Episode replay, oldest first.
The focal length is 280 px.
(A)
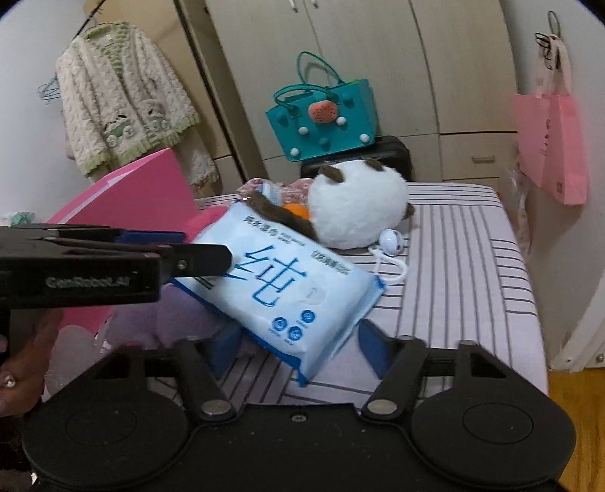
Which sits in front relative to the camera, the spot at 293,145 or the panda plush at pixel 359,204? The panda plush at pixel 359,204 is nearer the lens.
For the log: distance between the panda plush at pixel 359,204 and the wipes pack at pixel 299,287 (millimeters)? They're about 83 mm apart.
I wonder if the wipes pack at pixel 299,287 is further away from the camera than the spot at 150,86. No.
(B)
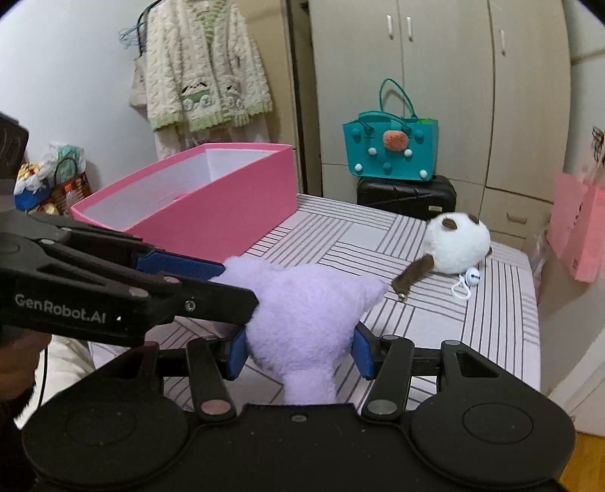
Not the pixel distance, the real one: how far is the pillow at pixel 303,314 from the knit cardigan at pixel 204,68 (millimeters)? 1126 mm
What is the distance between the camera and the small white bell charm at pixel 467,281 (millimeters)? About 278 mm from the camera.
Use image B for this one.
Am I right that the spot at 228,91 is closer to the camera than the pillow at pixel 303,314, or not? No.
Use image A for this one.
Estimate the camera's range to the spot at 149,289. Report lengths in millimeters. 103 mm, roughly.
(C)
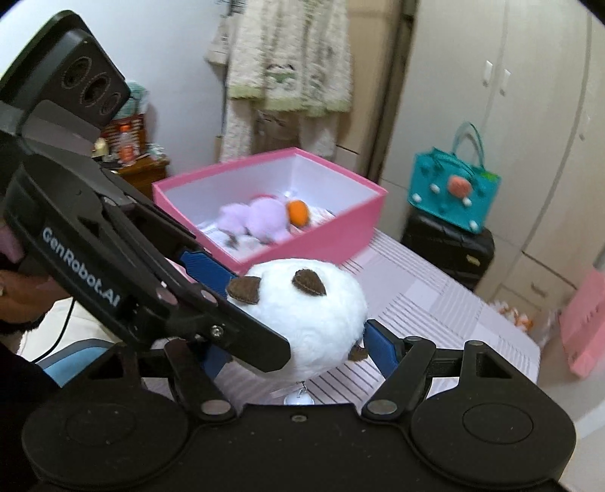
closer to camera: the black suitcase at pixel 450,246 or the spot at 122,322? the spot at 122,322
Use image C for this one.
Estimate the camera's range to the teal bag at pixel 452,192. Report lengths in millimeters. 809 mm or so.
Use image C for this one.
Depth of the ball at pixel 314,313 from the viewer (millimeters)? Maybe 127 mm.
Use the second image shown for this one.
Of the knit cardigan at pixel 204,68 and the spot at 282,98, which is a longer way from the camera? The spot at 282,98 is further.
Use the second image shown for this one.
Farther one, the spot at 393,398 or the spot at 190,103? I'd go with the spot at 190,103.
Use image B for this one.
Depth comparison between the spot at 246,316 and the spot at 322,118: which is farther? I think the spot at 322,118.
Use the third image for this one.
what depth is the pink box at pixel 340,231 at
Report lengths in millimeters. Looks like 360 mm.
